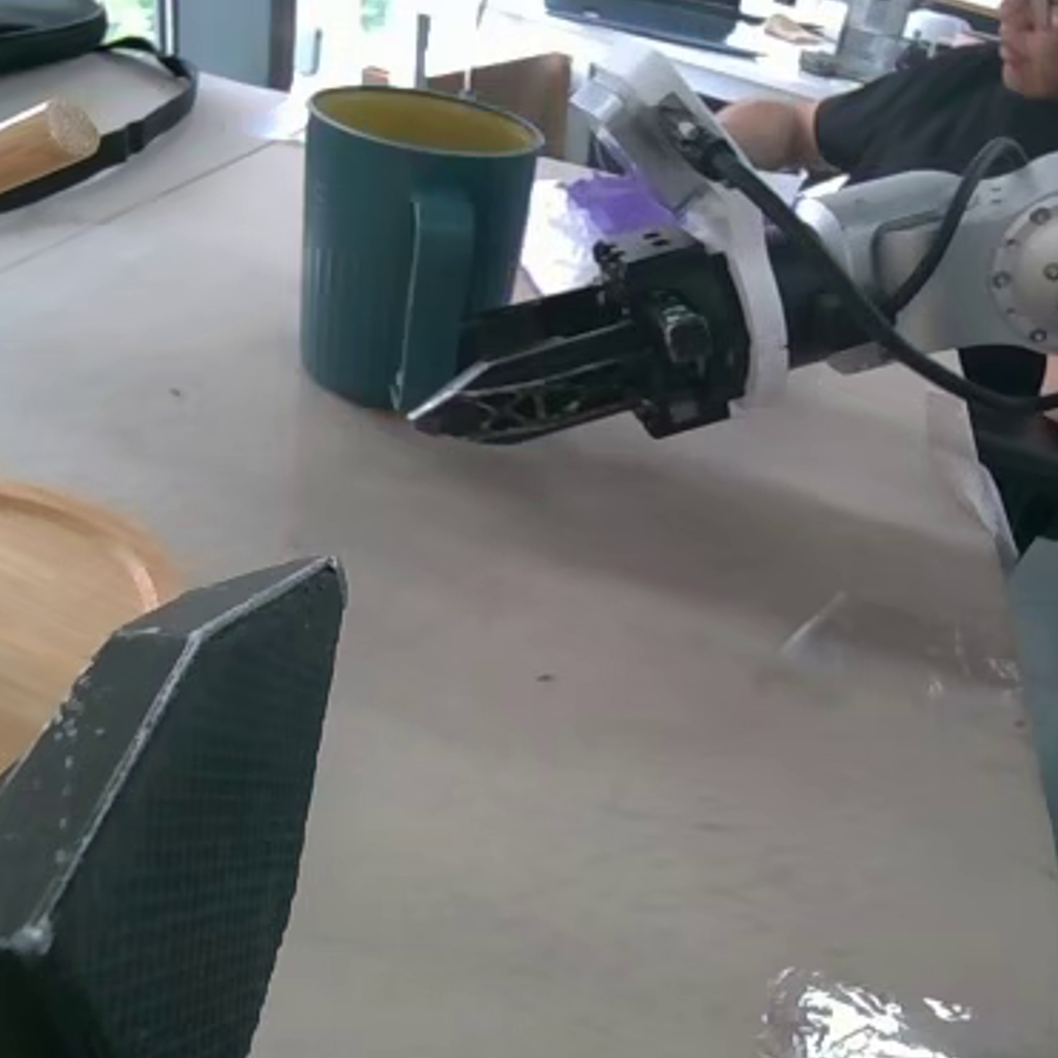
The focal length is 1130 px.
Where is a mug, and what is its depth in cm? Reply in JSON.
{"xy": [409, 240], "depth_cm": 35.5}
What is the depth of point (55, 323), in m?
0.397
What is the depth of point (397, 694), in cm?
27.3
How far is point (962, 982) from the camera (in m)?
0.239
